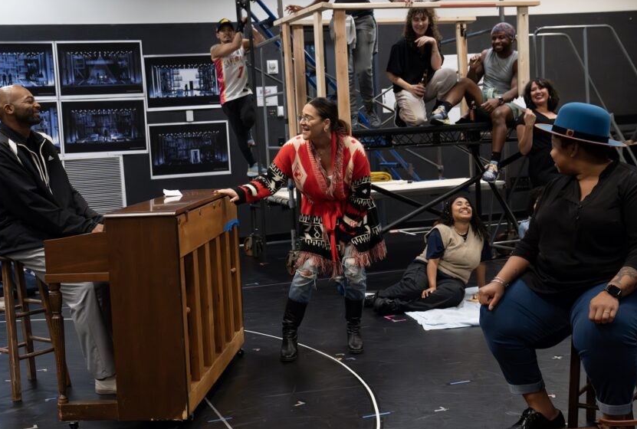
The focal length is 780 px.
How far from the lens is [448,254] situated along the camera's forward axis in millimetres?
6317

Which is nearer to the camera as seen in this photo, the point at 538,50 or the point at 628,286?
the point at 628,286

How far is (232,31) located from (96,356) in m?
5.48

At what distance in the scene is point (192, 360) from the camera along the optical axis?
4.02 metres

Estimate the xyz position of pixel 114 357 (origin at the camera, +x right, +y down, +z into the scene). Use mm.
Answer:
(-995, 698, 3817)

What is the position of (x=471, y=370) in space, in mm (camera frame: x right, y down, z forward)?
(895, 911, 4594)

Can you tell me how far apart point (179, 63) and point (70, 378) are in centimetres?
648

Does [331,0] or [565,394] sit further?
[331,0]

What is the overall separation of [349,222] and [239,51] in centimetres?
446

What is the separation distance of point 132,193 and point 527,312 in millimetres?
8016

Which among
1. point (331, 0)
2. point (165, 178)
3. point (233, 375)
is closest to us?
point (233, 375)

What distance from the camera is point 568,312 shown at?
10.6ft

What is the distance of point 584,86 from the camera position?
1182cm

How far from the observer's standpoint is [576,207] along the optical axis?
10.3ft

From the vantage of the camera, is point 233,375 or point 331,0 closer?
point 233,375

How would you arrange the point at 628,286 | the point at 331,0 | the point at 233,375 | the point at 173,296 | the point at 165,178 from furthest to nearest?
1. the point at 165,178
2. the point at 331,0
3. the point at 233,375
4. the point at 173,296
5. the point at 628,286

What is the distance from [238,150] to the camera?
35.2 ft

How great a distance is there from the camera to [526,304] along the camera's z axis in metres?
3.24

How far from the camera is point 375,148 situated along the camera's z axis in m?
7.13

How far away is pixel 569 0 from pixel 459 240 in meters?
7.02

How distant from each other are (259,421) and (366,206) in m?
1.63

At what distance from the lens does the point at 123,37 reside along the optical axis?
1029 cm

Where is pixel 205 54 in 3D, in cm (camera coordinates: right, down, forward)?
(-153, -216, 1049)
